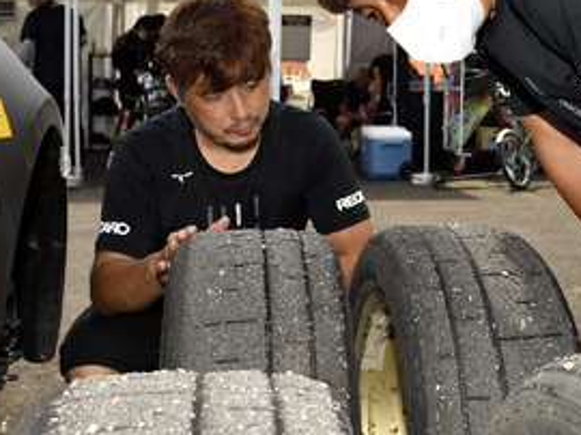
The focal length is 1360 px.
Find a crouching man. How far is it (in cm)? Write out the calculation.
Position in the image: (207, 179)
Edge pixels: (78, 377), (267, 20)
Span in the image = √((267 - 78)² + (377 - 20)²) = 404 px
Actual span ≈ 65.1 cm
Distance from the camera = focal length × actual span / span in the image = 1360 × 65.1 / 404 = 219.1 cm
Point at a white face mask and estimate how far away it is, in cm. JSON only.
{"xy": [440, 18], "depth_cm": 164.5}
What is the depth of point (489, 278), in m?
1.68
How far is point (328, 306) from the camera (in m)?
1.70
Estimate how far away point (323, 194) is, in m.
2.26
